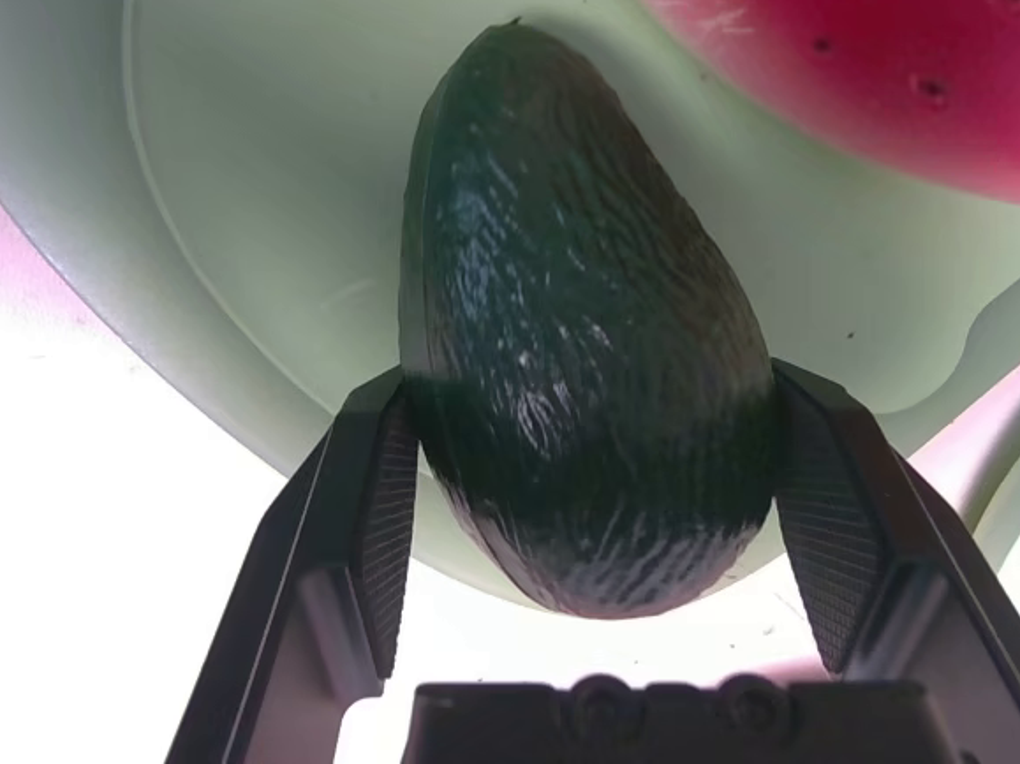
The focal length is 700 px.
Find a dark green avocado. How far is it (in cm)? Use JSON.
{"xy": [564, 271], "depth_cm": 8.7}
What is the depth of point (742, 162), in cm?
13.1
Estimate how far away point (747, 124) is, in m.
0.13
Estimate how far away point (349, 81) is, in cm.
11.3
